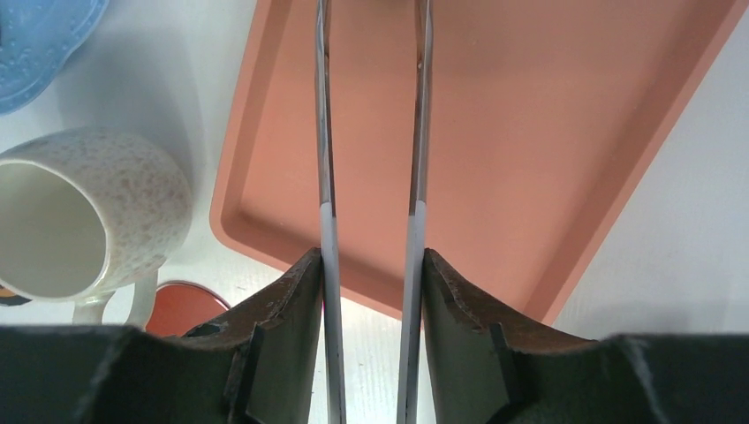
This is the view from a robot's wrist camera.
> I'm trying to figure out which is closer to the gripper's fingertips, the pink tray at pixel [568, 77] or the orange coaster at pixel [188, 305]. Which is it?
the pink tray
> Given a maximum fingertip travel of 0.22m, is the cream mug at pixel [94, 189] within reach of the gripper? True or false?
true
